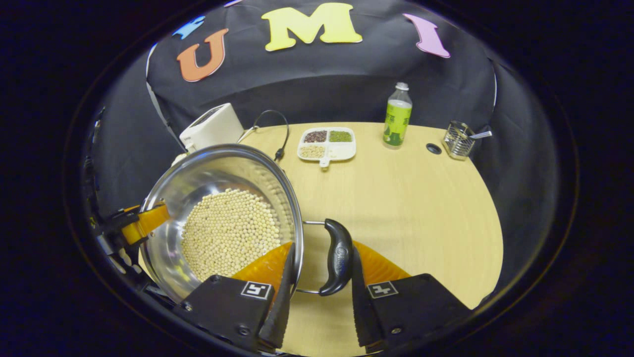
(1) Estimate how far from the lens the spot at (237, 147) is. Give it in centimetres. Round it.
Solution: The camera sees the spot at (237, 147) at a depth of 19 cm.
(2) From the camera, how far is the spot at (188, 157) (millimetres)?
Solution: The spot at (188, 157) appears at a camera distance of 183 mm.
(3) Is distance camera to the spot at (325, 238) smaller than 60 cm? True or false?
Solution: True.
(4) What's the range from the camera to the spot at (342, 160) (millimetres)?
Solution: The spot at (342, 160) has a depth from the camera of 405 mm.
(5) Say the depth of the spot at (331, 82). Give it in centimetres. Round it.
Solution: In camera coordinates, the spot at (331, 82) has a depth of 48 cm.
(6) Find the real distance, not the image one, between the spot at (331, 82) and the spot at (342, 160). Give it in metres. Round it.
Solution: Measured in 3D, the distance from the spot at (331, 82) to the spot at (342, 160) is 0.37 m.
